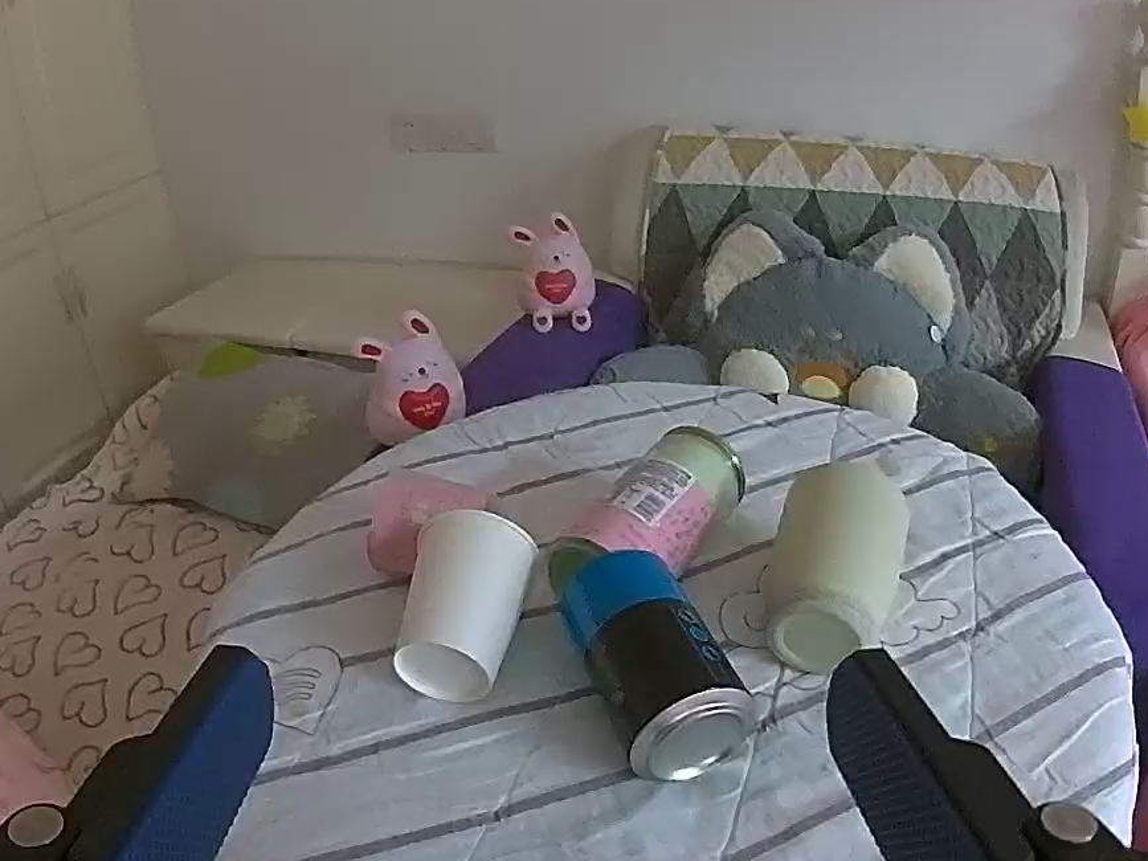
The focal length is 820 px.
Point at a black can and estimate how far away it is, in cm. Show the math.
Pixel: (653, 657)
Endpoints: (600, 689), (713, 633)
Apparent size = sqrt((713 - 600)^2 + (689 - 633)^2) = 126 px
Actual size: about 6.0 cm
Depth = focal length * actual size / apparent size = 820 * 6.0 / 126 = 39.0 cm
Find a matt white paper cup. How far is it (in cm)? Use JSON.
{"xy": [454, 633], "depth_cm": 40.3}
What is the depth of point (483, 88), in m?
1.52
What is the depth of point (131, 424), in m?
1.60
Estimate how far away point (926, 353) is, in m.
1.02
